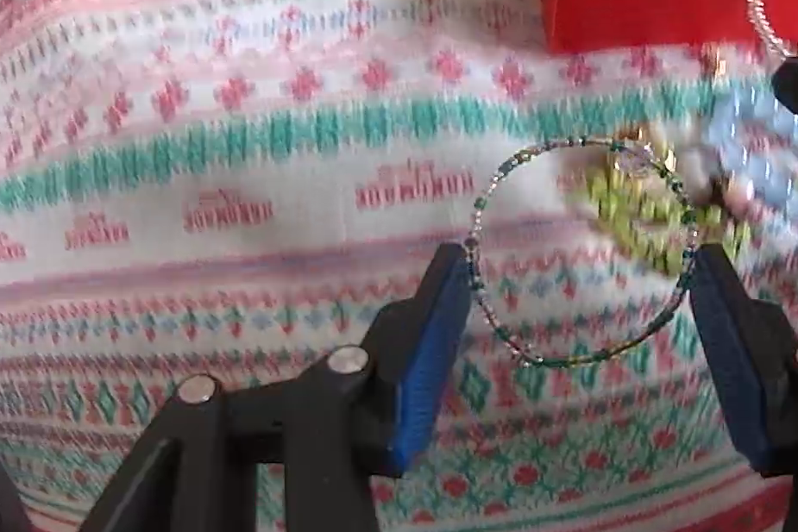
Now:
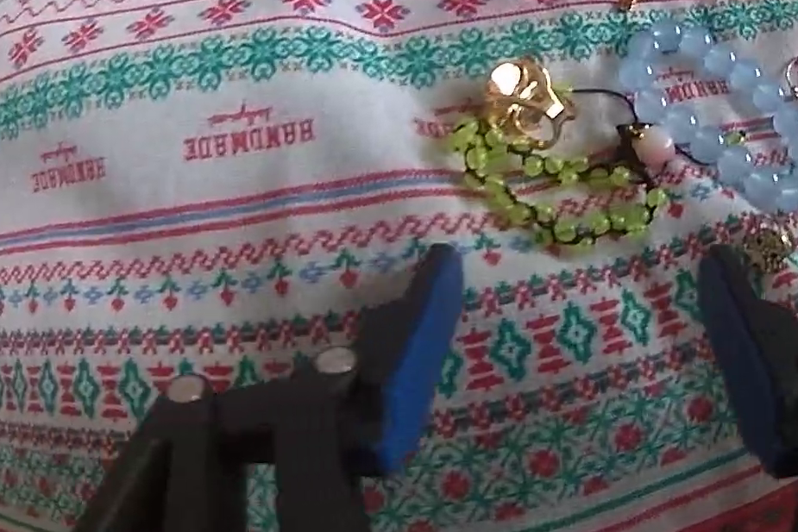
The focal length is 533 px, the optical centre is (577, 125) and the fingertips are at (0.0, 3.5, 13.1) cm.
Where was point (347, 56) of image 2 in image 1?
[494, 120]
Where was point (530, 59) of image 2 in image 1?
[644, 123]
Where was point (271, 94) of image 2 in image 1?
[433, 151]
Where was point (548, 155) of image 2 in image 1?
[658, 201]
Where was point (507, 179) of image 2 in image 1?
[630, 222]
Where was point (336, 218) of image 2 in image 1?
[497, 254]
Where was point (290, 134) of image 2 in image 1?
[452, 185]
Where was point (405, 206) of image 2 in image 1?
[553, 243]
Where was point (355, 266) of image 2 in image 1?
[516, 292]
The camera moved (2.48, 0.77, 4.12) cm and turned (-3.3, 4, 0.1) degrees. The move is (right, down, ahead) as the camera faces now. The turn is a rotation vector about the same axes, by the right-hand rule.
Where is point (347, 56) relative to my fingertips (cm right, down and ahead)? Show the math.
Match in image 1: (494, 120)
Lens distortion: too large to triangulate
Depth ≈ 14.5 cm
Right of the camera ≈ -6.7 cm
Down from the camera ≈ -2.0 cm
From the fingertips = (right, down, depth) - fingertips = (-6.7, -2.0, 14.5) - (0.0, 3.5, 13.1) = (-6.7, -5.5, 1.4) cm
Would the fingertips close on that exact spot? no
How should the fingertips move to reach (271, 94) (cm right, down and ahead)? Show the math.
Match in image 1: (433, 151)
Lens distortion: too large to triangulate
Depth ≈ 13.2 cm
Right of the camera ≈ -8.6 cm
Down from the camera ≈ -0.9 cm
From the fingertips = (right, down, depth) - fingertips = (-8.6, -0.9, 13.2) - (0.0, 3.5, 13.1) = (-8.6, -4.4, 0.1) cm
Would the fingertips close on that exact spot? no
